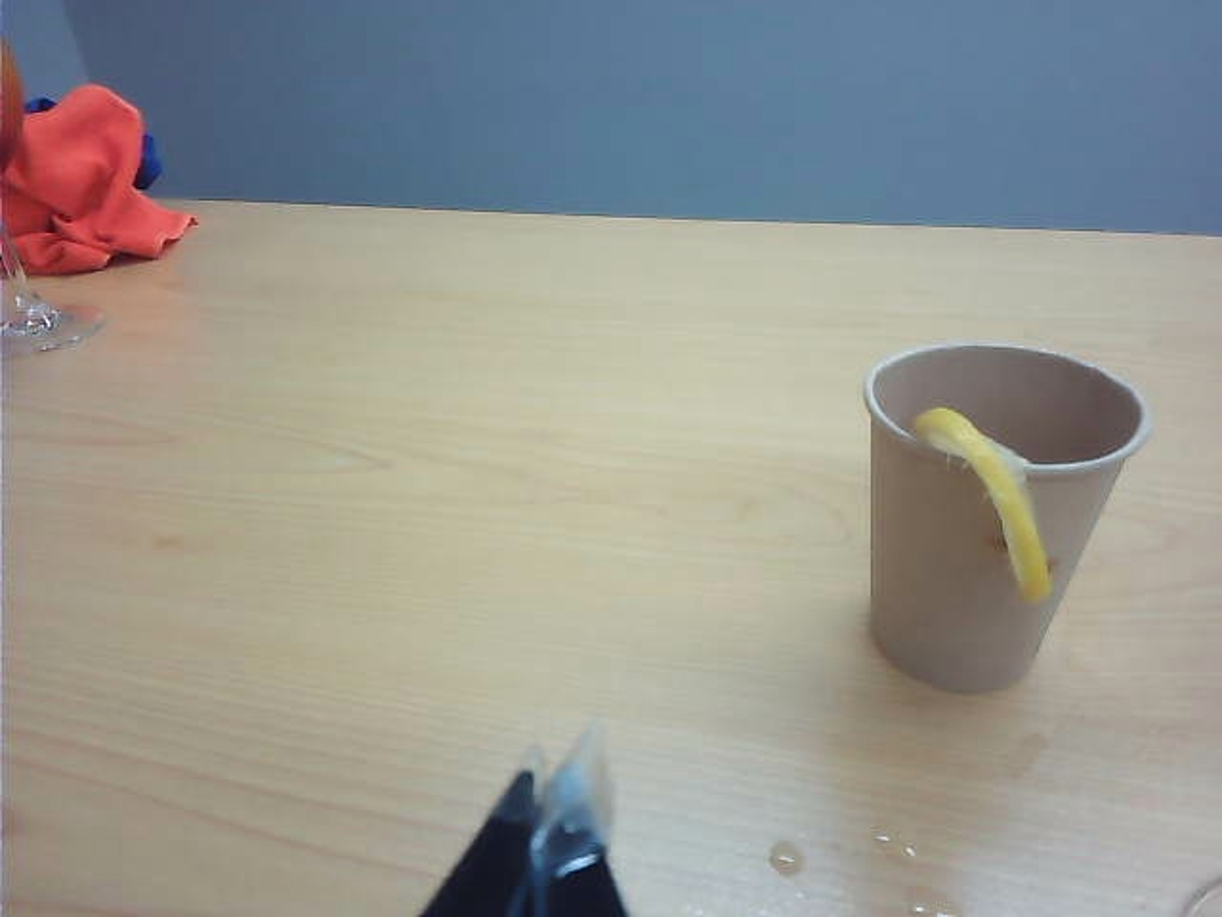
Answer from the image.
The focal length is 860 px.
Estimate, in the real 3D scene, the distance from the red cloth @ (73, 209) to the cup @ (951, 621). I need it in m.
0.698
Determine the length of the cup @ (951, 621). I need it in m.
0.107
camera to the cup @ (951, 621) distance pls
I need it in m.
0.260
